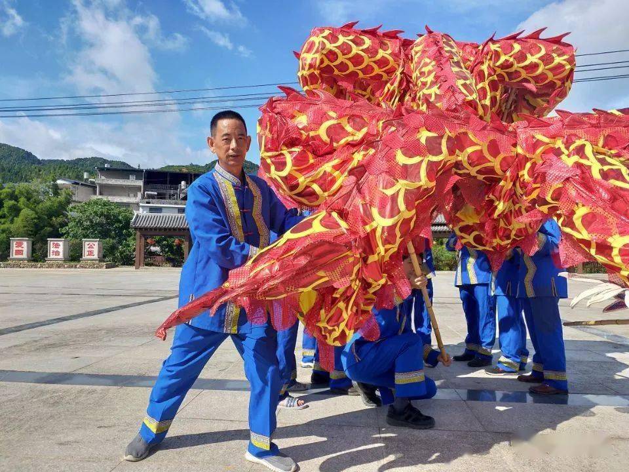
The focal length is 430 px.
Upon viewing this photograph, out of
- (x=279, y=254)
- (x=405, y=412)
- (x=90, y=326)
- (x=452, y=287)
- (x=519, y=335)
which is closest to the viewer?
(x=279, y=254)

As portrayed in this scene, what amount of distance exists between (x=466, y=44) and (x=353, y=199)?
1.73m

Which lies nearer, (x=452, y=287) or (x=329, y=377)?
(x=329, y=377)

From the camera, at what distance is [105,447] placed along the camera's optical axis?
2.12m

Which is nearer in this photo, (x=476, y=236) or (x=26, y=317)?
(x=476, y=236)

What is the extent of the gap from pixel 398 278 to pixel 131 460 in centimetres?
150

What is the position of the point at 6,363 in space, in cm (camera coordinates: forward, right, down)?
(368, -266, 110)

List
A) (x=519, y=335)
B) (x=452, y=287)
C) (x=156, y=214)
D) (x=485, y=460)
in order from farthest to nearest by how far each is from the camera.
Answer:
(x=156, y=214) > (x=452, y=287) > (x=519, y=335) > (x=485, y=460)

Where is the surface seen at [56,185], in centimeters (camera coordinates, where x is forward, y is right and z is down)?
(2930, -1778, -345)

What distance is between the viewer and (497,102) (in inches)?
101

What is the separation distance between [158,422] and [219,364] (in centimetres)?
172

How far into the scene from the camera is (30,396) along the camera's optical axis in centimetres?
283

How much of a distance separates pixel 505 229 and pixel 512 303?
6.17 ft

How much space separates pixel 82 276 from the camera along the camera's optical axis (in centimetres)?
1584

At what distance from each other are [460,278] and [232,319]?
2686mm

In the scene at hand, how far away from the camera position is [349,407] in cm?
277

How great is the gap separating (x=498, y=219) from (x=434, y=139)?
62 centimetres

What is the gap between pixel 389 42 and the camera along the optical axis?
273 cm

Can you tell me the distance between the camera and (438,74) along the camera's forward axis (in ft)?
7.84

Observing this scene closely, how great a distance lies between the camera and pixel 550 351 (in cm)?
309

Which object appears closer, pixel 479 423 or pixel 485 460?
pixel 485 460

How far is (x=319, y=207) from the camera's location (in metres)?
1.89

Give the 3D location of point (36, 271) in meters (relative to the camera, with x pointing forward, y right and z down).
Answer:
(18.92, -12.36, 1.59)
